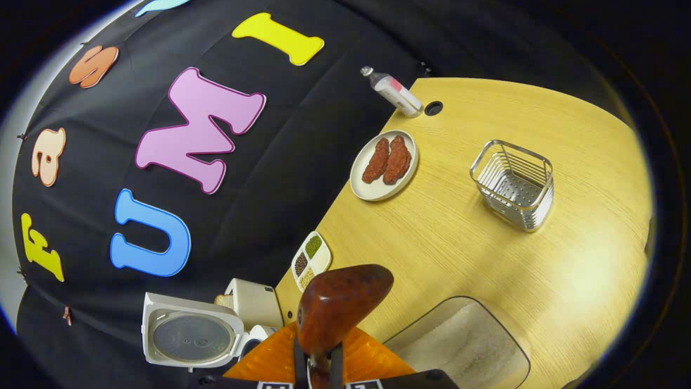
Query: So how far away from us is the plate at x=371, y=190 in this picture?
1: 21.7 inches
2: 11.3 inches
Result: 1
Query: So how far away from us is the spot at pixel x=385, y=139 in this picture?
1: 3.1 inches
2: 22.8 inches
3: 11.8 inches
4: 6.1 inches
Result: 2
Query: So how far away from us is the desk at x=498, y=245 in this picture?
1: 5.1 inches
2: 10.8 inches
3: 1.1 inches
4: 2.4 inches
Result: 2
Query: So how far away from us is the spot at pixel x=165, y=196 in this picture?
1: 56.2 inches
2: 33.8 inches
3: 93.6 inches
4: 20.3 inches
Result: 4
